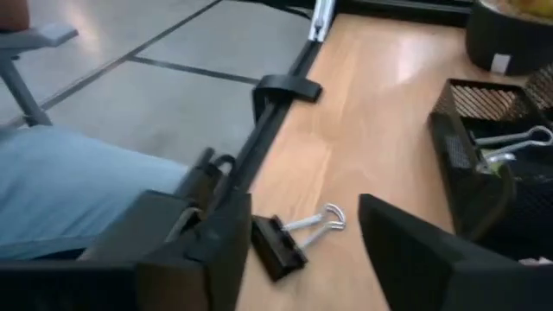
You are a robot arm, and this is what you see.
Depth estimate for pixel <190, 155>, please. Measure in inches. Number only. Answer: 52.8
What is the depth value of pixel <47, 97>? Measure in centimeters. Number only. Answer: 169.4
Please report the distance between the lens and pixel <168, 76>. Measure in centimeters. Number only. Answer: 186.6
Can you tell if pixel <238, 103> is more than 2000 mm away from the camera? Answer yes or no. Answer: No
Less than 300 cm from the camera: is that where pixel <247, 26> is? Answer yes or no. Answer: Yes
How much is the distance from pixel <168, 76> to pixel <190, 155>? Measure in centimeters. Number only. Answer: 81.2
